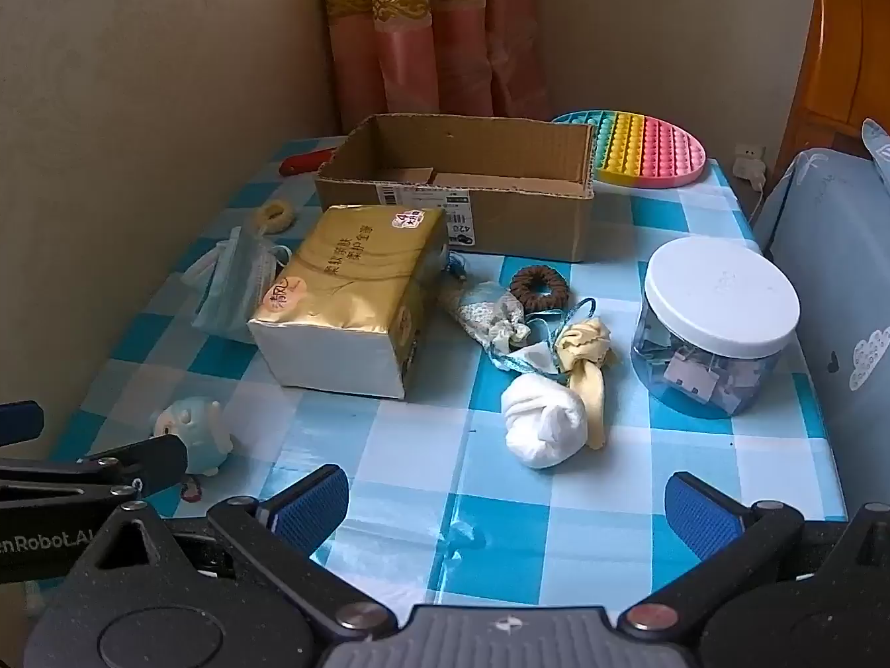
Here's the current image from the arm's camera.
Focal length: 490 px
The distance from the white lid @ (x=717, y=329) to the white rolled sock @ (x=544, y=422) is 11 centimetres.
A grasp on the brown scrunchie @ (x=537, y=288) requires a jaw opening of about 4 centimetres.
Depth comparison of the rainbow pop-it mat @ (x=640, y=145) and the lacy pouch @ (x=488, y=316): the farther is the rainbow pop-it mat.
Between the white rolled sock @ (x=544, y=422) and the yellow knotted cloth @ (x=584, y=353), the one that lies farther from the camera is the yellow knotted cloth.
